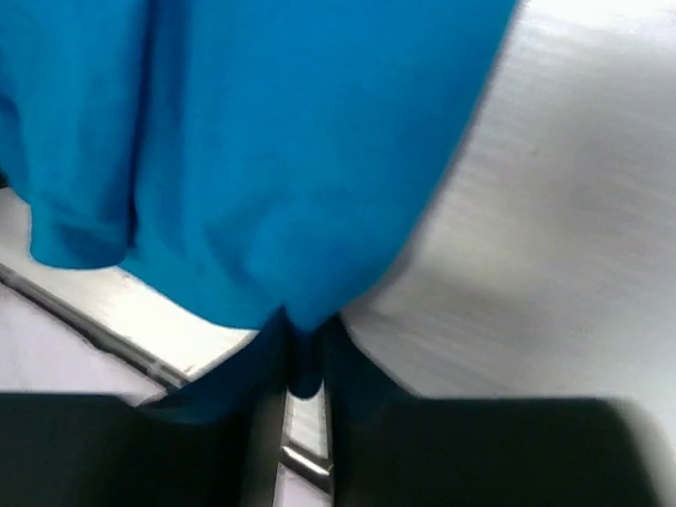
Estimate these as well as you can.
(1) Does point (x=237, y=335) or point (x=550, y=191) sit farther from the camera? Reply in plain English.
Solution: Of point (x=237, y=335) and point (x=550, y=191), the one with the larger depth is point (x=237, y=335).
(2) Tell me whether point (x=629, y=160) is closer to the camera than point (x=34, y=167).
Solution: Yes.
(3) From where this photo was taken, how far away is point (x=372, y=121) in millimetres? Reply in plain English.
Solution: From where the picture was taken, point (x=372, y=121) is about 111 mm away.
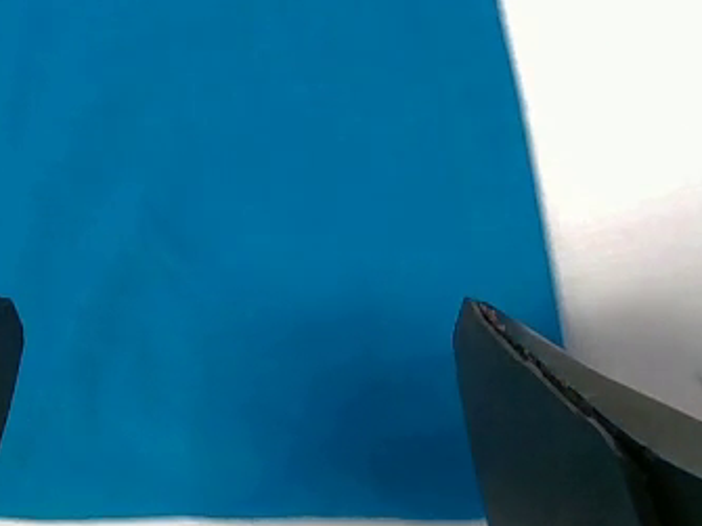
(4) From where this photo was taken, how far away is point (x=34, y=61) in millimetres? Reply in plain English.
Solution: From where the picture was taken, point (x=34, y=61) is about 242 mm away.
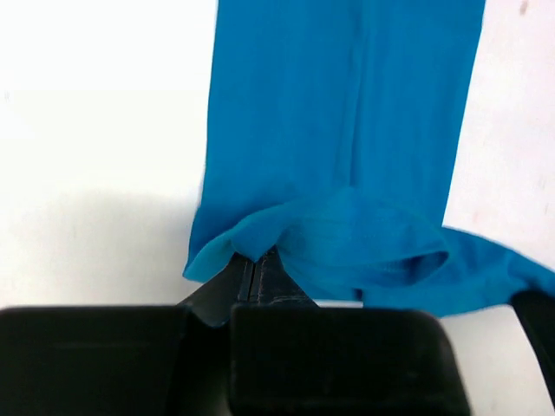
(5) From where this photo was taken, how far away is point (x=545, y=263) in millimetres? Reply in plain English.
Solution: From where the picture was taken, point (x=545, y=263) is about 328 mm away.
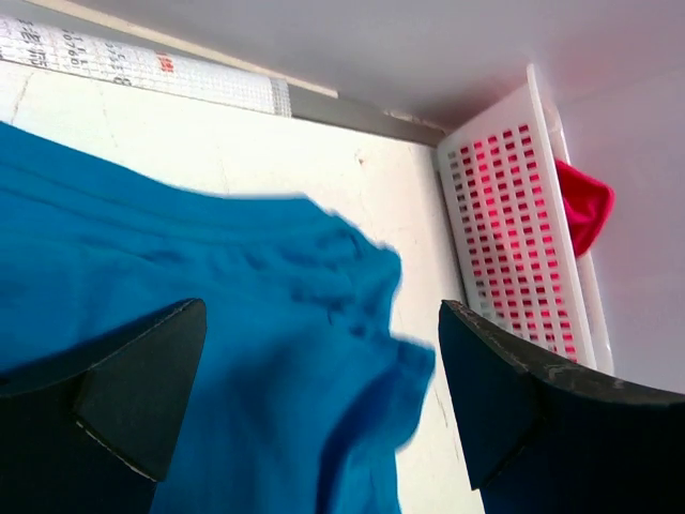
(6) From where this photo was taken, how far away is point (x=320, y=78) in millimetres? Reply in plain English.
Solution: From where the picture was taken, point (x=320, y=78) is about 272 mm away.
